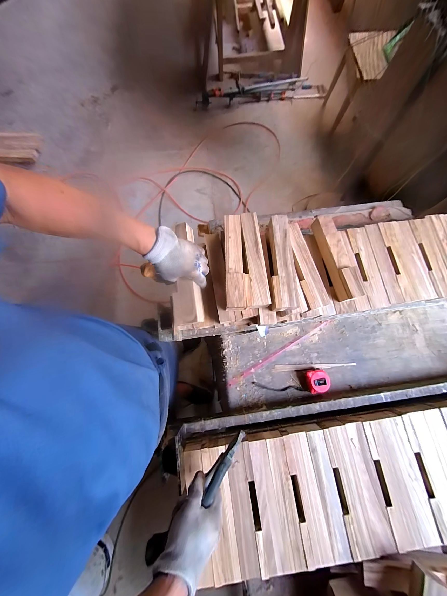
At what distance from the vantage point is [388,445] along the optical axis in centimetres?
46.9

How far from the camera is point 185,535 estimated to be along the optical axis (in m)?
0.31

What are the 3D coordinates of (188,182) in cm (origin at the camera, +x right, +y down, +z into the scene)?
(-28.5, -94.8, 162.4)

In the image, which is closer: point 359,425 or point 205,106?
point 359,425

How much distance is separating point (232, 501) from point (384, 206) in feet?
3.39

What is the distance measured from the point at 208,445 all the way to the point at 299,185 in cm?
184.2

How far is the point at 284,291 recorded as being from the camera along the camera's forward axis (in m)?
0.48

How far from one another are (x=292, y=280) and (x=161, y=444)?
0.50 meters

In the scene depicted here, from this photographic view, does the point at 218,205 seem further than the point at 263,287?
Yes

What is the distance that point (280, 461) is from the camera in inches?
18.24

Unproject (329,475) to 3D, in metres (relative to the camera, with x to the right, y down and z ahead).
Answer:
(0.243, 0.409, 0.456)

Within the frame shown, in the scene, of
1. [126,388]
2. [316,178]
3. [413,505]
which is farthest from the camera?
[316,178]

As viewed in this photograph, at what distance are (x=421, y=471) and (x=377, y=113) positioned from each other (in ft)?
6.42

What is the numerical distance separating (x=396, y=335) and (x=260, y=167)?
1.67 metres

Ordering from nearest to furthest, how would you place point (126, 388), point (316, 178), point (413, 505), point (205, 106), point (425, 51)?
point (126, 388) < point (413, 505) < point (425, 51) < point (316, 178) < point (205, 106)

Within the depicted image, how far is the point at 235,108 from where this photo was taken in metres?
1.79

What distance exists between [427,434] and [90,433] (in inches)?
28.05

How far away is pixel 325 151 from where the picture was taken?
1.61 m

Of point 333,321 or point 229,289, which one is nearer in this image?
point 229,289

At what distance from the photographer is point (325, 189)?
155.1 centimetres

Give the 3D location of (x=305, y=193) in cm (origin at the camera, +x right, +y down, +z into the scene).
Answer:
(66.2, -84.5, 159.8)

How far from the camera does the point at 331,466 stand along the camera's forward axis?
460mm

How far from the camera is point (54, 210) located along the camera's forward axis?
1.018 ft
